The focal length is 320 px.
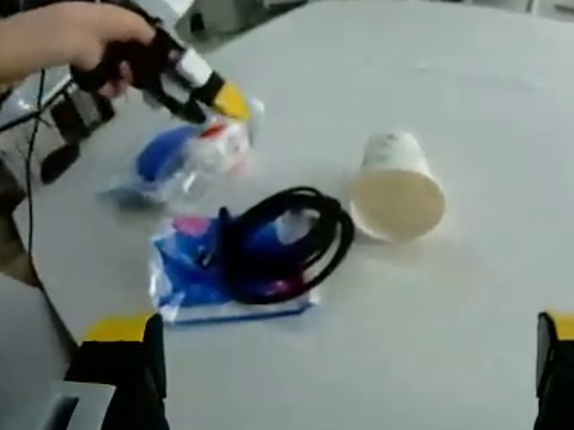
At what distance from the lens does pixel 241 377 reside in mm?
202

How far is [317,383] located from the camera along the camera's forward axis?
0.188 m

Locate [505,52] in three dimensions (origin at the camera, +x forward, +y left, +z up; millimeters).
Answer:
(442, -395, 296)

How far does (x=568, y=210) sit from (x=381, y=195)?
0.182 m

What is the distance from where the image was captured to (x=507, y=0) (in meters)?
0.975

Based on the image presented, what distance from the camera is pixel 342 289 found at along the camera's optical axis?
0.230m

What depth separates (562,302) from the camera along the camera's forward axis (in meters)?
0.165

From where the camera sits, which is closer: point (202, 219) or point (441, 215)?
point (441, 215)

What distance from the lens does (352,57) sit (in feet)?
1.714

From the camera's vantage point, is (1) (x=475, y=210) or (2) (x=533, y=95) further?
(2) (x=533, y=95)

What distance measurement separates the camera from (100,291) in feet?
0.921

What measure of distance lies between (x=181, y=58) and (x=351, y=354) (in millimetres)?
260

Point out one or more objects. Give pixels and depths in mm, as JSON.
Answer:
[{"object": "blue packet", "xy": [210, 268], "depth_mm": 252}]

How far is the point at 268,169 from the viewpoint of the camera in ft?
1.136

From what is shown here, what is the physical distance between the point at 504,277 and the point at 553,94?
340 millimetres

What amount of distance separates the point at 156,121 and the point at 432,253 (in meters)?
0.475

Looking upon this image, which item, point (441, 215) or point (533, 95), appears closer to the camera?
point (441, 215)

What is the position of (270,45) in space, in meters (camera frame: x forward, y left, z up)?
(0.678, 0.051, 0.387)
